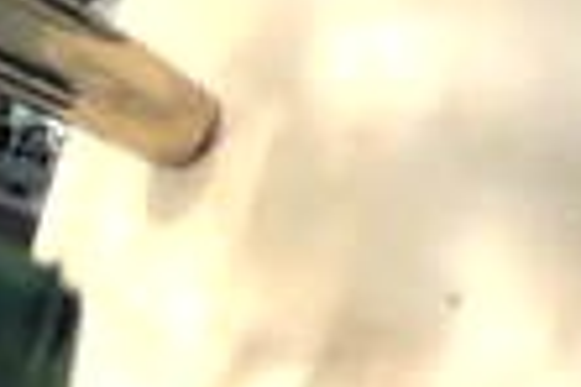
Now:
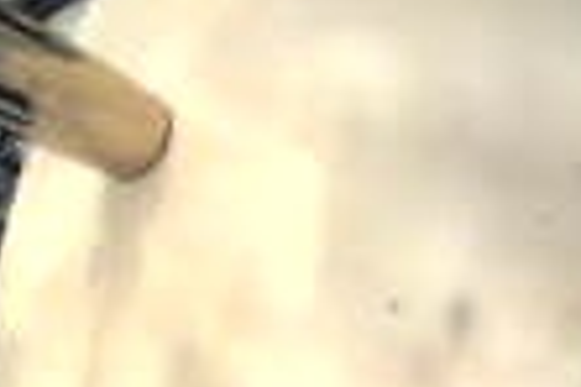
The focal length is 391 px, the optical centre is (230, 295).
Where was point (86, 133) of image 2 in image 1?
[133, 120]
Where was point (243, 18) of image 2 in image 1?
[283, 12]
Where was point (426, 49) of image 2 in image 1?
[467, 47]
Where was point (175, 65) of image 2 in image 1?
[214, 58]
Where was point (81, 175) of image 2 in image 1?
[127, 162]
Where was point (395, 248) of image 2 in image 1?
[435, 242]
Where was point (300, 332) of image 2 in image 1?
[340, 322]
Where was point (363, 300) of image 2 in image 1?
[403, 293]
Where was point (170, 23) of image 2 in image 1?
[208, 17]
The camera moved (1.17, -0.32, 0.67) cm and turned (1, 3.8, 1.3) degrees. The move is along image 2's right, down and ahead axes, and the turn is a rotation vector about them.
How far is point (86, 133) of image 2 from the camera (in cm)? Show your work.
Same point in image 1: (133, 120)
Lens distortion: too large to triangulate
Estimated depth ≈ 33.7 cm
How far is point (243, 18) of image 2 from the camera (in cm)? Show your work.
Same point in image 1: (283, 12)
Lens distortion: too large to triangulate
Estimated depth ≈ 37.2 cm
